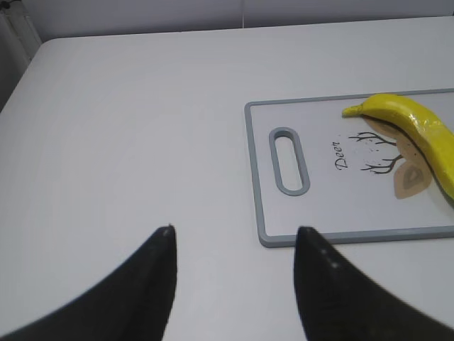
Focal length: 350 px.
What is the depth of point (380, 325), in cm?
6.5
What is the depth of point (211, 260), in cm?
36.9
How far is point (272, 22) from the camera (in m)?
0.661
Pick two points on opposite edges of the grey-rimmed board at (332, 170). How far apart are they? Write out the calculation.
True size ≈ 21.2 cm
Edges: (252, 175), (427, 165)
Size in pixels = √((427 − 252)² + (175 − 165)²) = 175 px
